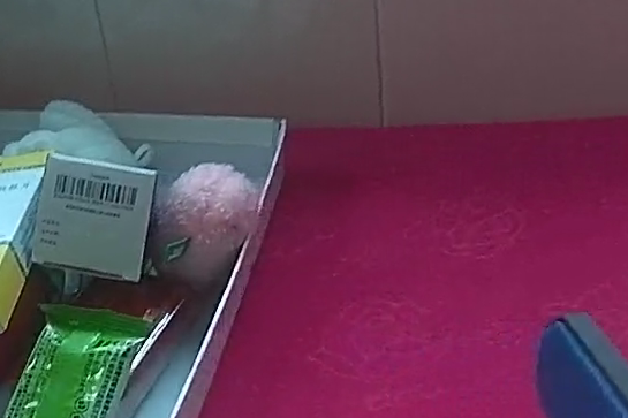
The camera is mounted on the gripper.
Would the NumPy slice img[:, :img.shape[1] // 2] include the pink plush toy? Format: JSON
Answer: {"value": "yes"}
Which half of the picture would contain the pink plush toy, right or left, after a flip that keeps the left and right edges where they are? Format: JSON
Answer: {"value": "left"}
